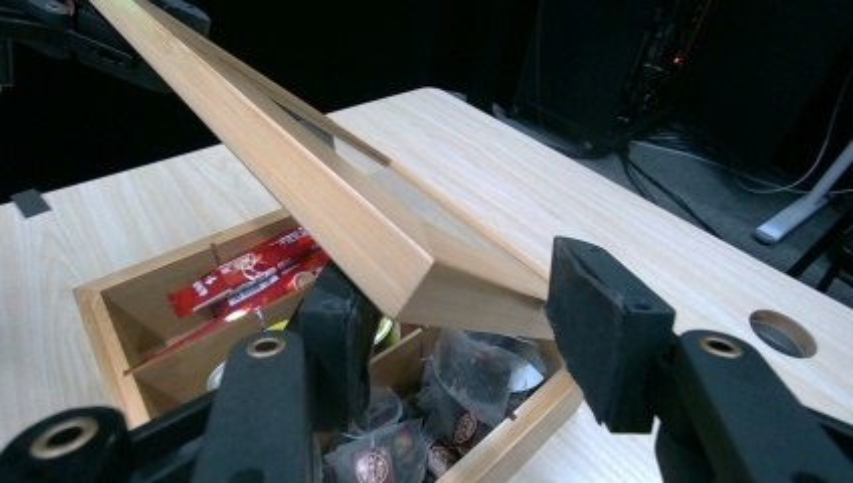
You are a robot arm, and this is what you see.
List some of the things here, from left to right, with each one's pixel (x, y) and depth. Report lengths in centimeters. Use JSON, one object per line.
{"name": "wooden compartment box", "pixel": [127, 314], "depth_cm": 27.5}
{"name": "red snack packet", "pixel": [254, 296], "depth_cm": 27.2}
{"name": "red snack packet", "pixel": [272, 256], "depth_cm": 28.4}
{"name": "clear plastic packet", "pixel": [385, 409], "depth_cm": 24.9}
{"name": "clear plastic packet", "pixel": [397, 453], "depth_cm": 22.2}
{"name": "clear plastic packet", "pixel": [447, 421], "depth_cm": 24.3}
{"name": "clear plastic packet", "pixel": [477, 375], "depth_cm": 24.0}
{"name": "clear plastic packet", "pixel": [528, 349], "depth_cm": 26.2}

